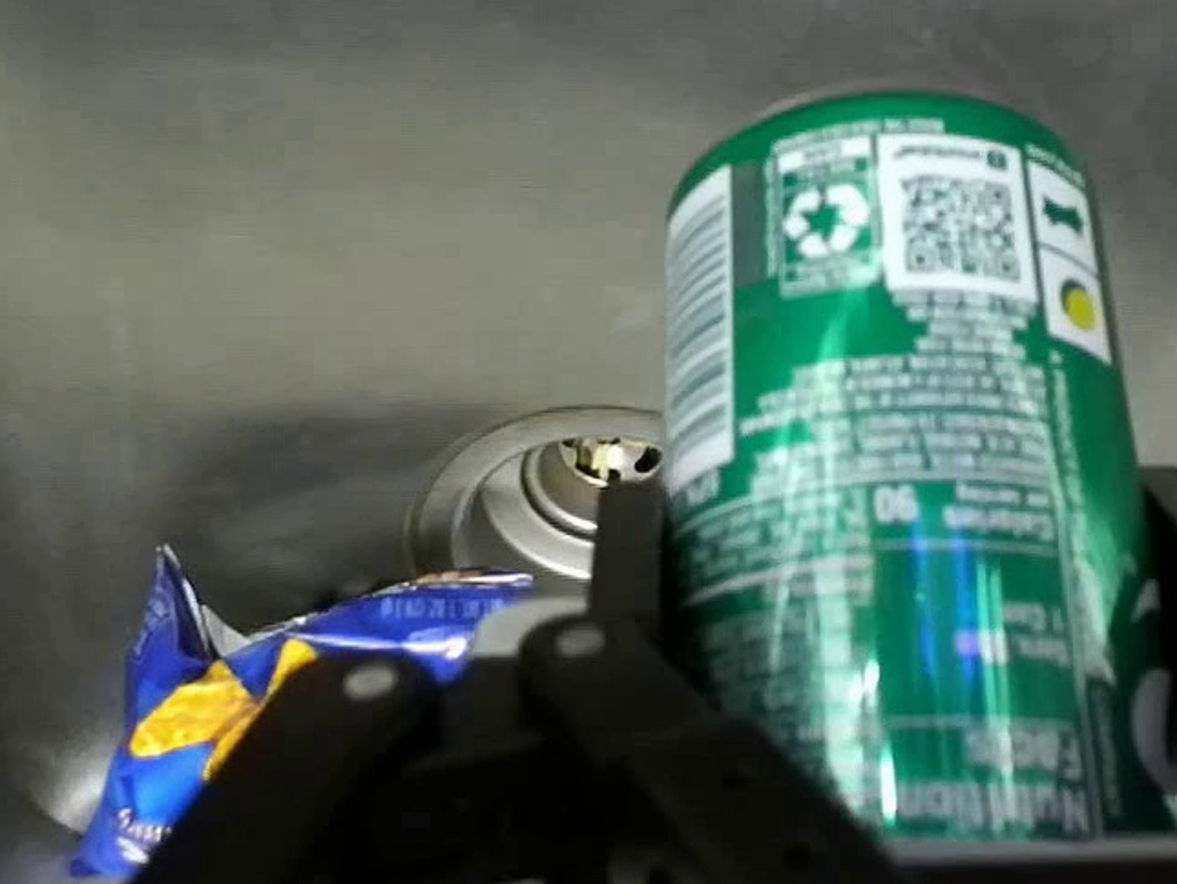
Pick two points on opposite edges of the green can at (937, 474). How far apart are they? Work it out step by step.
Actual size: about 5.2 cm
Endpoints: (671, 510), (1134, 448)
Size in the image = sqrt((1134 - 671)^2 + (510 - 448)^2) = 467 px
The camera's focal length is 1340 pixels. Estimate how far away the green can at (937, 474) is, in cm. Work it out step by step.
Distance = focal length * actual size / size in the image = 1340 * 5.2 / 467 = 14.9 cm
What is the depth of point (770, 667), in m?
0.133
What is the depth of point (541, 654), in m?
0.121
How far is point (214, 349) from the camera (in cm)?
32.8
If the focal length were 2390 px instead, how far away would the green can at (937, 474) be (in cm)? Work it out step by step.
Distance = focal length * actual size / size in the image = 2390 * 5.2 / 467 = 26.6 cm
